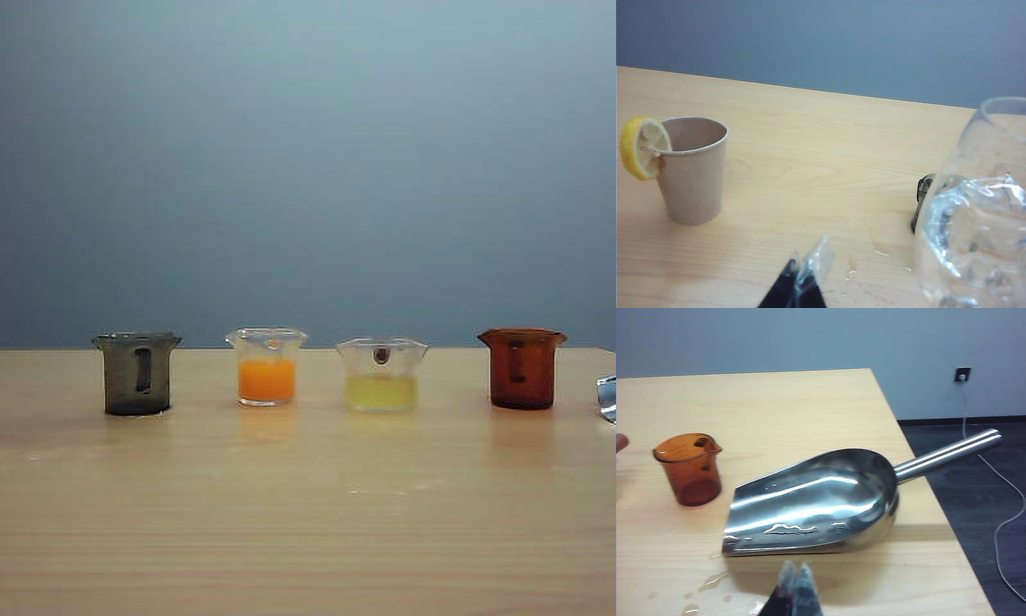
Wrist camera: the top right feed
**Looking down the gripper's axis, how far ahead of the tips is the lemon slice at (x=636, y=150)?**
Counting only the direction the gripper points, the lemon slice at (x=636, y=150) is ahead of the jaw tips by 13.3 centimetres.

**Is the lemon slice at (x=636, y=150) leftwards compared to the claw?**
Yes.

